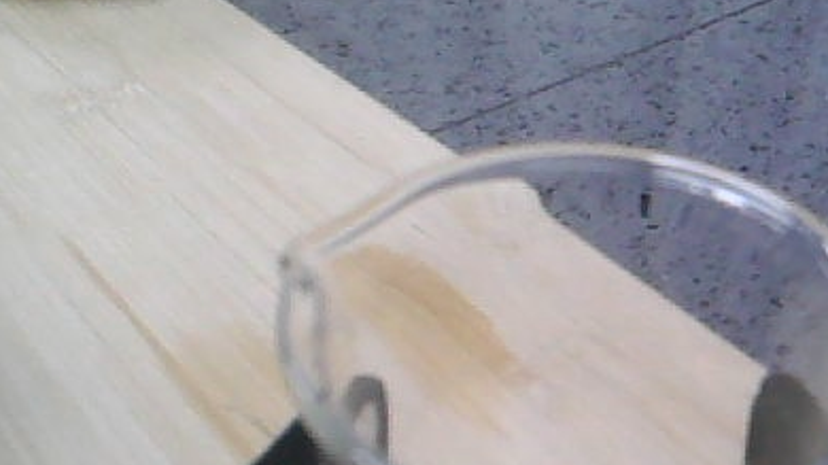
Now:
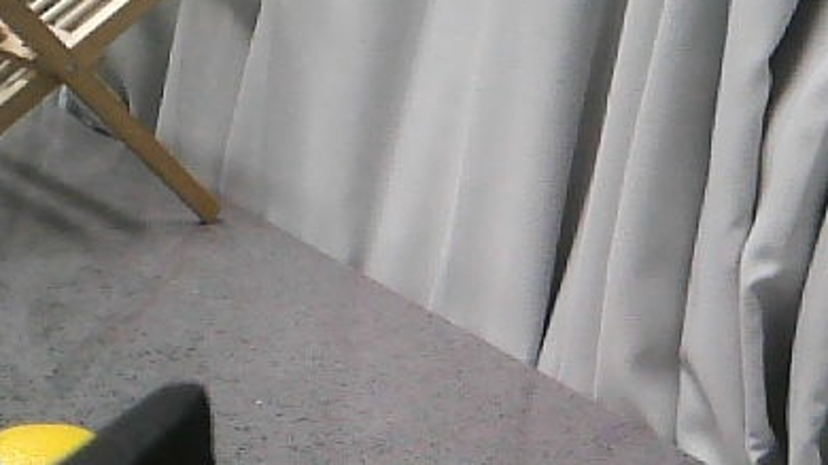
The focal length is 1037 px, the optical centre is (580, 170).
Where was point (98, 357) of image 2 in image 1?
out of view
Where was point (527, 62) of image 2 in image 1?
out of view
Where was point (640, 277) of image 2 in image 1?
out of view
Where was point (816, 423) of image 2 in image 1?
out of view
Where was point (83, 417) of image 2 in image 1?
out of view
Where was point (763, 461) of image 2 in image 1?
out of view
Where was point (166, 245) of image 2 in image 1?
out of view
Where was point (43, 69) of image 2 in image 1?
out of view
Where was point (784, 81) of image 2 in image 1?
out of view
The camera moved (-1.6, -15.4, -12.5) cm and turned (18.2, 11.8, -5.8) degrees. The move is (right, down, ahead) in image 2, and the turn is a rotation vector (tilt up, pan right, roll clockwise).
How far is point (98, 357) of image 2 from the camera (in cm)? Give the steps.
In image 1: out of view, so can't triangulate
Estimated depth: about 62.1 cm
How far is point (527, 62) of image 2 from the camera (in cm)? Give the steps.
In image 1: out of view, so can't triangulate
Estimated depth: about 71.8 cm
